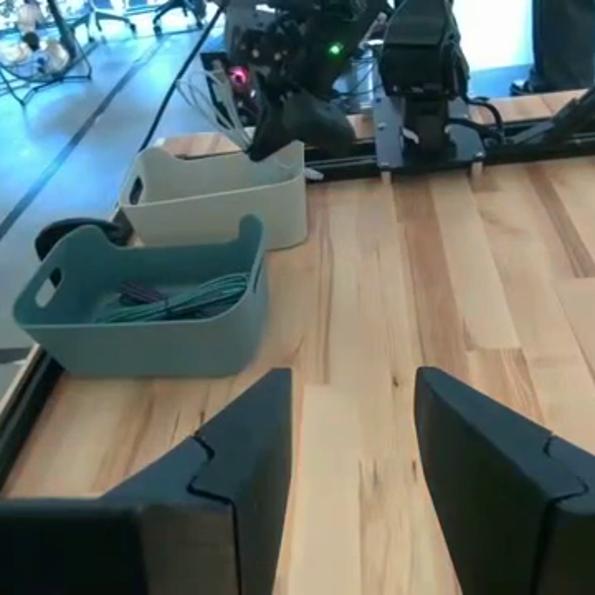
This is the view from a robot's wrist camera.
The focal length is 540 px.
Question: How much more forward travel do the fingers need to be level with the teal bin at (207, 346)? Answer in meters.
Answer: 0.292 m

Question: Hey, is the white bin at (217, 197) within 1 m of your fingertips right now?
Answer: yes

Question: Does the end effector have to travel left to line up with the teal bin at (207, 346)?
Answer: yes

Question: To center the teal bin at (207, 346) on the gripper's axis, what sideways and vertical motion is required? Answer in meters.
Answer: 0.091 m left; 0.122 m down

